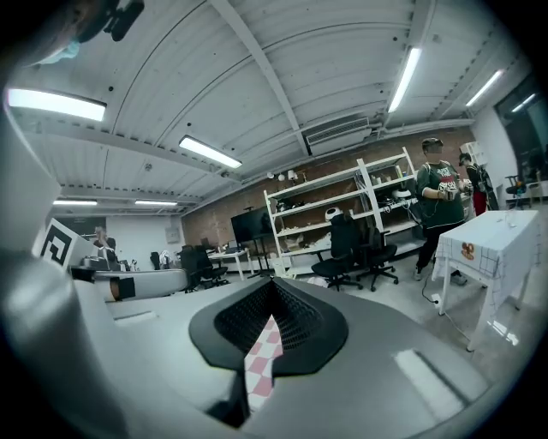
distance the surface at 273,254 and the surface at 273,201
Reply in plain English. Straight line: 4.4 feet.
What's the camera depth reading for the surface at 271,135? Reply in plain English. The camera is 7.3 feet from the surface at 271,135.
Range to the surface at 237,165? Reply in plain English. The camera is 7.6 feet from the surface at 237,165.
How far from the surface at 237,165 is the surface at 271,135? Reply in plain English. Estimated: 2.8 feet.
Who is nearer to the camera, the surface at 257,156 or the surface at 374,208? Reply in plain English. The nearer one is the surface at 374,208.
How far is the surface at 273,201 from me, looking through this camera? Reply in plain English. Somewhere near 9.7 feet.
Find which of the surface at 255,123 and the surface at 273,254 lies farther from the camera. Reply in plain English. The surface at 273,254.
Measure the surface at 374,208 to the surface at 257,156, straight line. Reply in plain English. The distance is about 8.6 feet.
